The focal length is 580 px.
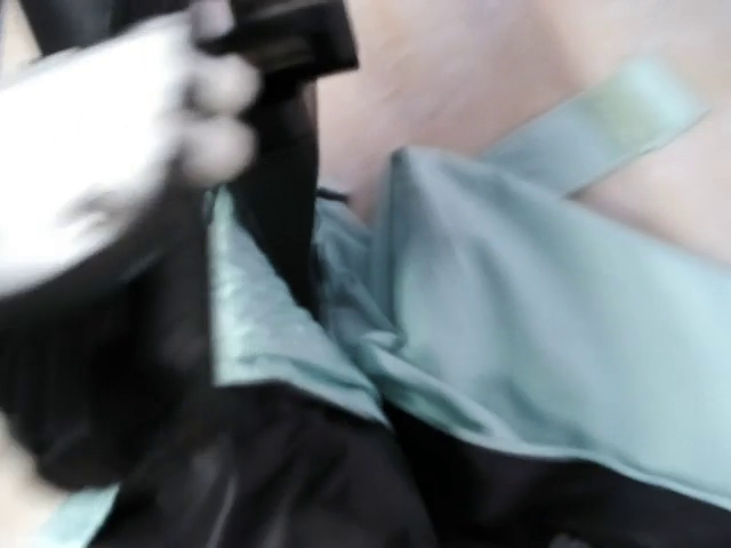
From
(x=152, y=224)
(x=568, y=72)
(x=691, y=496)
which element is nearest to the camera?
(x=152, y=224)

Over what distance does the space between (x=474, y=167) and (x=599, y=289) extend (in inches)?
2.16

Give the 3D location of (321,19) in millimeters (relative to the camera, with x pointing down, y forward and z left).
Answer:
(-46, 99, 7)

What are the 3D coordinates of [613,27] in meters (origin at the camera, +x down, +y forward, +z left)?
(-0.090, 0.193, -0.093)

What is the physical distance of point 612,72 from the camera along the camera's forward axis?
189 millimetres

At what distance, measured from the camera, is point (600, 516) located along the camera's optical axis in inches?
5.74

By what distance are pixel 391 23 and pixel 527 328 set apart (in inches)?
5.47

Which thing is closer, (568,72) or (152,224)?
(152,224)

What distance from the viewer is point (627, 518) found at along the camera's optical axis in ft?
0.472

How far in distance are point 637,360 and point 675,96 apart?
0.303ft

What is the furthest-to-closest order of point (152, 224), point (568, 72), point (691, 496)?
point (568, 72), point (691, 496), point (152, 224)

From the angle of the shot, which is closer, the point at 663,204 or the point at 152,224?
the point at 152,224

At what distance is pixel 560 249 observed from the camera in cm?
17.0

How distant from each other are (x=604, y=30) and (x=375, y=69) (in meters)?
0.089

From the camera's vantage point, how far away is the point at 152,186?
72 mm

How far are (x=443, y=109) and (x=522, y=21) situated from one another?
0.156 ft

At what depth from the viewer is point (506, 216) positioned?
17.6 centimetres

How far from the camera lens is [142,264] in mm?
70

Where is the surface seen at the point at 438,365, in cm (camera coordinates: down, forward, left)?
(2.6, 16.5, -2.2)

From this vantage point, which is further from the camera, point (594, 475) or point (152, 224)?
point (594, 475)

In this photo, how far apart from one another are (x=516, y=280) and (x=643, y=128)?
0.071m

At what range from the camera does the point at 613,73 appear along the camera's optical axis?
0.620ft

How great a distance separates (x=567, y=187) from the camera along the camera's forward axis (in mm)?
184
